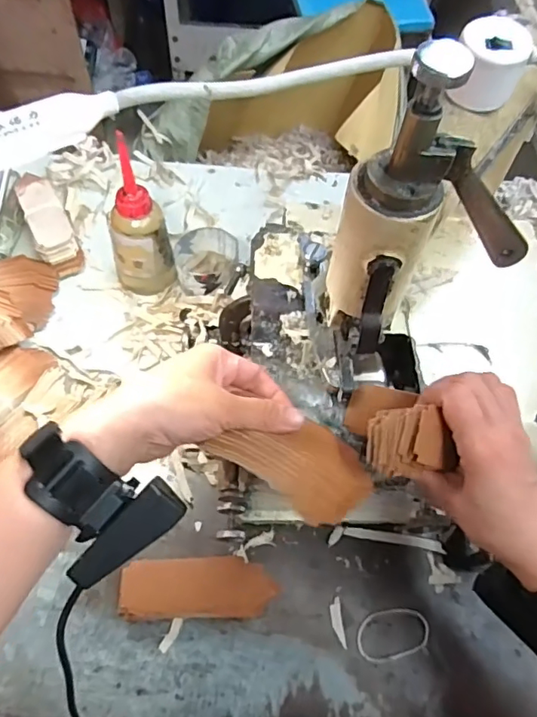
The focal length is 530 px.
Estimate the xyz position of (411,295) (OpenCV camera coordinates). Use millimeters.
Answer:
(118, -52, 437)

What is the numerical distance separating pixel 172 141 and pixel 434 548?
0.81m

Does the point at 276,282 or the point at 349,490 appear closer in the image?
the point at 349,490

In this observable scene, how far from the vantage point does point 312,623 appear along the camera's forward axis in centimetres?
44.1

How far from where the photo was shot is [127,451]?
30.0cm

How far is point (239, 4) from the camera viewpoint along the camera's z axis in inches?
66.86

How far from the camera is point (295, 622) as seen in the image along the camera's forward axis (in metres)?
0.44

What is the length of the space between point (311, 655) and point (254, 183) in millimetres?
528

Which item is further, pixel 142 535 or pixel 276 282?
pixel 276 282

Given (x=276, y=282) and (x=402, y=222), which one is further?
(x=276, y=282)

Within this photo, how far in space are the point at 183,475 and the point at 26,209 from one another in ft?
1.10

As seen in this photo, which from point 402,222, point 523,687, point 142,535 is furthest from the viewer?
point 523,687

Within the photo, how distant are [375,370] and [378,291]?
0.380 feet

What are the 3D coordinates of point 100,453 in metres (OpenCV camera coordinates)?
(-0.091, 0.051, 0.285)

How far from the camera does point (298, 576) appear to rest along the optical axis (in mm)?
460

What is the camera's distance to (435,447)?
1.096 ft

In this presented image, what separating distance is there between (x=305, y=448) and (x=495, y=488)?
118 mm

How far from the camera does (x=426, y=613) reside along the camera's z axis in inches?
17.55

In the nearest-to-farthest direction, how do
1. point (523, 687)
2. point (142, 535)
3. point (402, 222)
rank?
point (402, 222) → point (142, 535) → point (523, 687)

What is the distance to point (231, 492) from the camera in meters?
0.42

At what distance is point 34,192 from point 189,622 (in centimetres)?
46.5

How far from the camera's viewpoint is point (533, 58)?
0.977ft

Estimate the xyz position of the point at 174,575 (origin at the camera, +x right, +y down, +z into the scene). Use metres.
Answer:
(-0.076, 0.175, 0.428)
